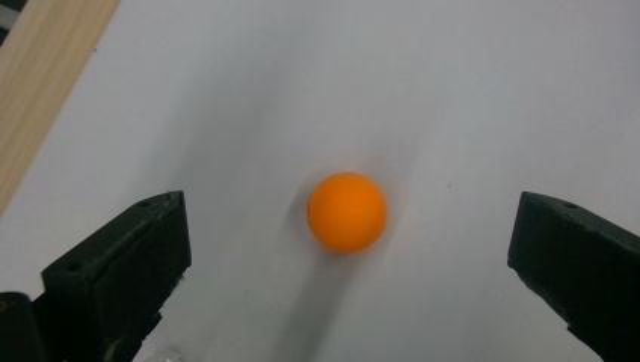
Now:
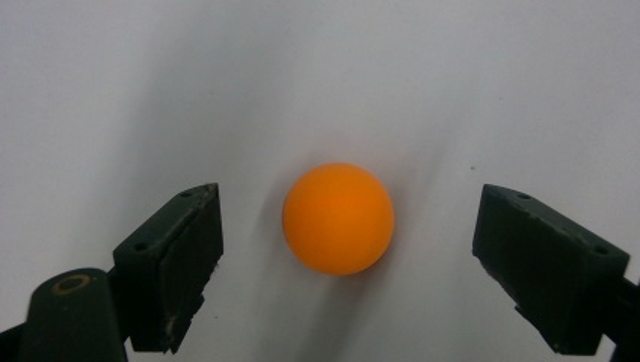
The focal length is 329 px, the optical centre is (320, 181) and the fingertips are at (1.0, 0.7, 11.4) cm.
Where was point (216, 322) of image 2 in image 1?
[246, 295]
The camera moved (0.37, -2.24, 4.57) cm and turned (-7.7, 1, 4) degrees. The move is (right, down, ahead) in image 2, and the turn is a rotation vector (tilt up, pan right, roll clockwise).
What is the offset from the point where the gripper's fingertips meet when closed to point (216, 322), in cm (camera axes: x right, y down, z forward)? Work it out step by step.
In image 1: (246, 295)
Lens distortion: small
Corrected for the turn = (246, 295) rotated by (7.7, -1, -4) degrees = (249, 253)
Shift in y = 253 - 322 = -69 px
Pixels from centre = 253 - 181 = 72 px
Depth = (focal length * move down - pixels from centre * move ahead) / shift = (329 * (-2.24) - 72 * 4.57) / (-69) = (-736.96 - 329.04) / (-69) = -1066 / (-69) = 15.4 cm
Right of the camera = (x - centre x) * depth / focal length = (216 - 320) * 15.4 / 329 = -4.9 cm
Down from the camera = (y - centre y) * depth / focal length = (322 - 181) * 15.4 / 329 = 6.6 cm
Offset = (right, down, depth) - fingertips = (-4.9, 6.6, 15.4) - (1.0, 0.7, 11.4) = (-5.9, 5.9, 4.0) cm
Is that point where the fingertips would close? no
